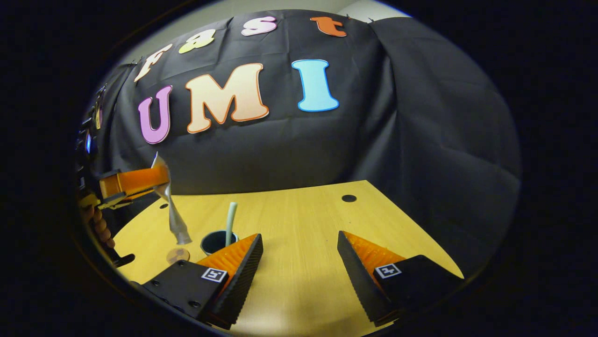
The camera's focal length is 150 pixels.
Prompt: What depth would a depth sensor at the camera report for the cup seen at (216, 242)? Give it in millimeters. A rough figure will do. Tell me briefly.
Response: The cup seen at (216, 242) sits 243 millimetres from the camera.

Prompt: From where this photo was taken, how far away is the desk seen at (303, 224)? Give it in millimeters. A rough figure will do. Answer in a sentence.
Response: The photo places the desk seen at (303, 224) at a depth of 408 millimetres.

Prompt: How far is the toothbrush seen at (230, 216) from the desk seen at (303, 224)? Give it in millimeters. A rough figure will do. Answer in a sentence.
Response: Between the toothbrush seen at (230, 216) and the desk seen at (303, 224), the distance is 226 millimetres.

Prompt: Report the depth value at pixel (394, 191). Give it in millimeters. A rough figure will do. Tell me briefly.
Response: Pixel (394, 191) sits 672 millimetres from the camera.

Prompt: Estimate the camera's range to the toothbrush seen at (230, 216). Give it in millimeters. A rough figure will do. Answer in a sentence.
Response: The photo places the toothbrush seen at (230, 216) at a depth of 250 millimetres.

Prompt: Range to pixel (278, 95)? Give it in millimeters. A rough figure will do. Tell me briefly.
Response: The depth at pixel (278, 95) is 525 millimetres.

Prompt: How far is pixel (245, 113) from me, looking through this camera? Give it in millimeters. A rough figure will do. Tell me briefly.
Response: Pixel (245, 113) has a depth from the camera of 534 millimetres.

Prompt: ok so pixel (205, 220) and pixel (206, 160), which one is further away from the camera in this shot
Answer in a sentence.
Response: Between pixel (206, 160) and pixel (205, 220), the one that lies farther from the camera is pixel (206, 160).

